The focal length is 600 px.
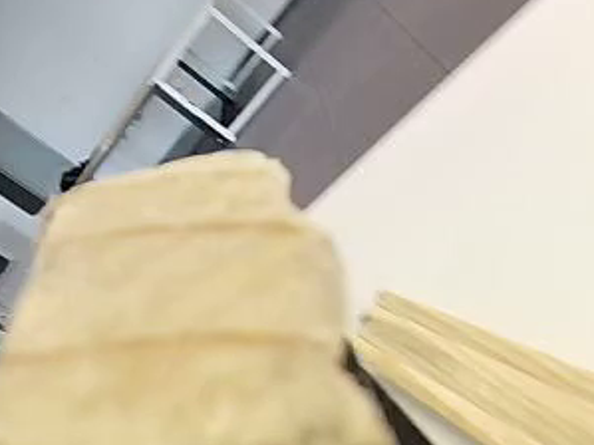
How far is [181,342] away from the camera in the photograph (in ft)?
0.211

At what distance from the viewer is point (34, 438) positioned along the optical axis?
0.058 meters

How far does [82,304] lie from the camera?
0.070m

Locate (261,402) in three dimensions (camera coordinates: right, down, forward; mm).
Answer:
(-4, 18, 59)

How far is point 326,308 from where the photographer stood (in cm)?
7.4

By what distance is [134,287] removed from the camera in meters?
0.071

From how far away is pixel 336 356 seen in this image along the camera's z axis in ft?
0.226

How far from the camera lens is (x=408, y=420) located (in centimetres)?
6.9

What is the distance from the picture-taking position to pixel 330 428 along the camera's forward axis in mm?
60

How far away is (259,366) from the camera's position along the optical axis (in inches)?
2.46
